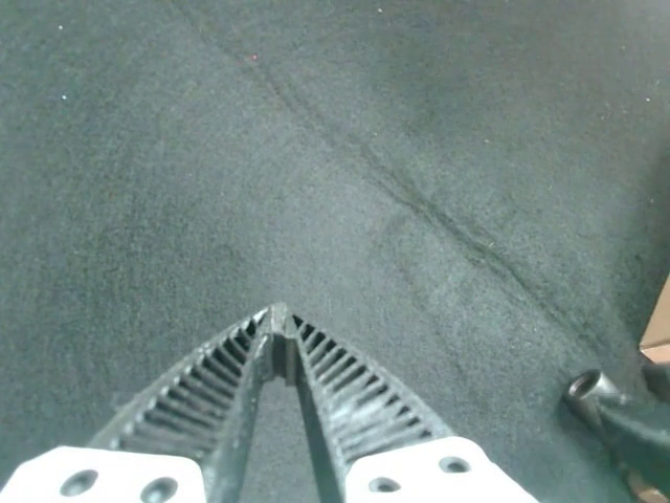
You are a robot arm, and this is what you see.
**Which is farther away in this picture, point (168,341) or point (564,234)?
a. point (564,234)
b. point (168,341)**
a

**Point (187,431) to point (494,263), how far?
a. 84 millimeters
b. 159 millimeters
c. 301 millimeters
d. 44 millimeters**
b

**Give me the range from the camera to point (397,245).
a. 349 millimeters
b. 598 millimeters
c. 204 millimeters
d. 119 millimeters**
c

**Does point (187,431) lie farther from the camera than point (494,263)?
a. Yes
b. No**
b

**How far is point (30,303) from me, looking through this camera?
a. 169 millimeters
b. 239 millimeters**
a

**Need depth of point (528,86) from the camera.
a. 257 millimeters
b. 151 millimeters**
a

